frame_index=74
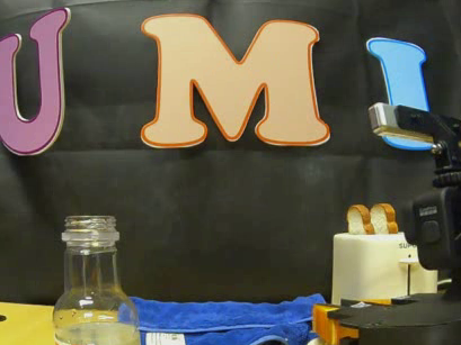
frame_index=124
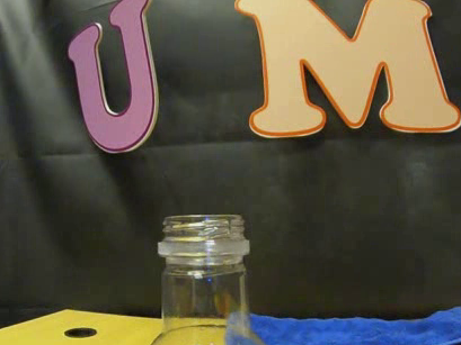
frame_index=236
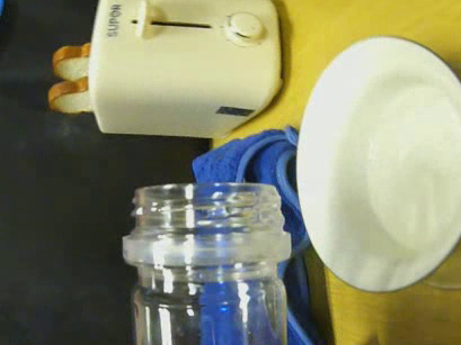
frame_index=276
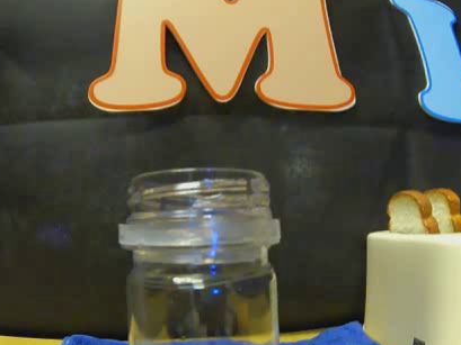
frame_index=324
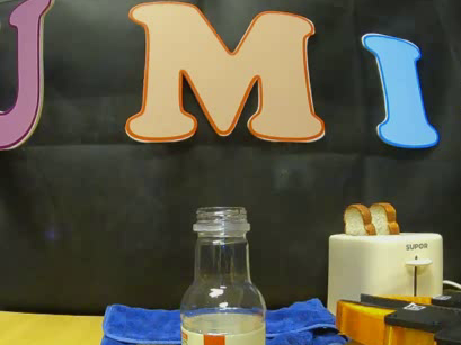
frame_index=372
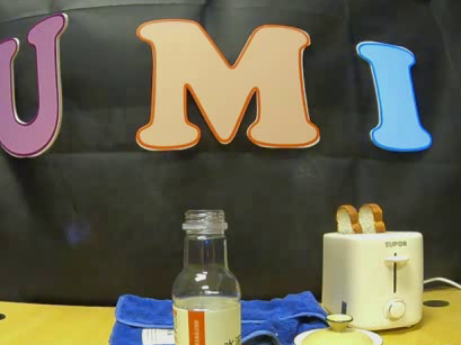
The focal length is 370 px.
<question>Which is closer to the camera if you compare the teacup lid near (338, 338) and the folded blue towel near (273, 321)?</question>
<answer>The teacup lid</answer>
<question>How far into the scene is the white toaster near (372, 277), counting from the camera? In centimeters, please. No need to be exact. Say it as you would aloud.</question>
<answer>Forty-six centimetres</answer>
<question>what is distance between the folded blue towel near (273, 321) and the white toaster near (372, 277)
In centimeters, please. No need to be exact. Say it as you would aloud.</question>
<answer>Sixteen centimetres</answer>
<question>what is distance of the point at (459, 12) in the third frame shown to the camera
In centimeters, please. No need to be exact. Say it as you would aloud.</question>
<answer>Seventeen centimetres</answer>
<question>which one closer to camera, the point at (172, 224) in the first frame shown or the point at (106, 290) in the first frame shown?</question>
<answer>The point at (106, 290) in the first frame shown</answer>
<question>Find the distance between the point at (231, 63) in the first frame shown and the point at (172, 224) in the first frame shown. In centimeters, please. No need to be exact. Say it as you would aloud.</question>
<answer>Thirty-eight centimetres</answer>
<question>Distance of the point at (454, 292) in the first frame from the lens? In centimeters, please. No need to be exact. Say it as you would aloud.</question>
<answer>Twenty centimetres</answer>
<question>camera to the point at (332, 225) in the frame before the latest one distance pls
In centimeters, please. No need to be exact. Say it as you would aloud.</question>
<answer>Sixty-five centimetres</answer>
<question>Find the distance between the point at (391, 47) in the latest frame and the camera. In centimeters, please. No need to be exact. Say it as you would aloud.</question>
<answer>Seventy-five centimetres</answer>
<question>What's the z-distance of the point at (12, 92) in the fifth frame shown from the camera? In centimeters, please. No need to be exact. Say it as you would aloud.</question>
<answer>Fifty-nine centimetres</answer>
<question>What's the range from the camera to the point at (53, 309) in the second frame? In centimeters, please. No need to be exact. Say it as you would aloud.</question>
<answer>Sixty-three centimetres</answer>
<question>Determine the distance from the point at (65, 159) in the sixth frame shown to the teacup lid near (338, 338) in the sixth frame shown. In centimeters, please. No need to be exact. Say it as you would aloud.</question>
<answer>Sixty-one centimetres</answer>
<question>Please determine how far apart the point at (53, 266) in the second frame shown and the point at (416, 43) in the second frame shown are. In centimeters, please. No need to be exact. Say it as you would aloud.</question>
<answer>Eighty-five centimetres</answer>
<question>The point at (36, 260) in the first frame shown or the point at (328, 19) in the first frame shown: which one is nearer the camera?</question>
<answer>The point at (36, 260) in the first frame shown</answer>
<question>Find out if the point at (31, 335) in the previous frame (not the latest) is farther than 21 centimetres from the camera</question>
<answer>Yes</answer>
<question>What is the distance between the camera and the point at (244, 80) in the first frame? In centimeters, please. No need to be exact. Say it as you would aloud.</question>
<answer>Sixty-nine centimetres</answer>
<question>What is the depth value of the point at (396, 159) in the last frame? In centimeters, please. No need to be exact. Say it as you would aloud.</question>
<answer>Seventy-one centimetres</answer>
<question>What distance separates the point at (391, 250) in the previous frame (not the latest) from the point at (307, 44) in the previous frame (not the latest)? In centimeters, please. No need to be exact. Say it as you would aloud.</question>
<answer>Fifty centimetres</answer>
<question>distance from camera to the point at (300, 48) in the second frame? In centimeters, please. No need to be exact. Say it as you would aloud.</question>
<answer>Fifty-nine centimetres</answer>
